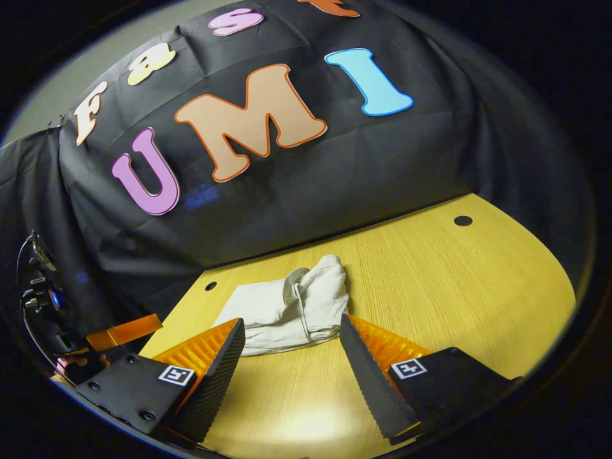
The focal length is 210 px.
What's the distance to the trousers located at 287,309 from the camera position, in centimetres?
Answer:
35.5 centimetres or so.
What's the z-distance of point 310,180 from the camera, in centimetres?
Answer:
I'd say 58.4 centimetres.
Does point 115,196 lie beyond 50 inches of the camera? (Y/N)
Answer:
N
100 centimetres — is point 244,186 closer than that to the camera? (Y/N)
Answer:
Y
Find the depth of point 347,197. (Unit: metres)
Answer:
About 0.602 metres.
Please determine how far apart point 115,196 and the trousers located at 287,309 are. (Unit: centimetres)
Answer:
They're about 84.1 centimetres apart.
